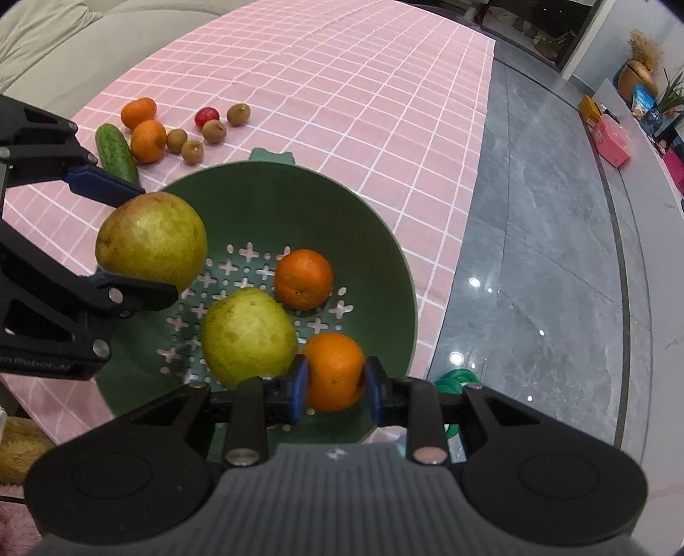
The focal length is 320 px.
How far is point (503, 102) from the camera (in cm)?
120.5
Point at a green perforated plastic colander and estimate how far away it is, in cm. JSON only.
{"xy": [299, 201], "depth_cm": 21.8}
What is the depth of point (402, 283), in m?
0.185
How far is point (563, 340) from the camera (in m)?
0.729
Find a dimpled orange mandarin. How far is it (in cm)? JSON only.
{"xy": [334, 370], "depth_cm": 13.8}
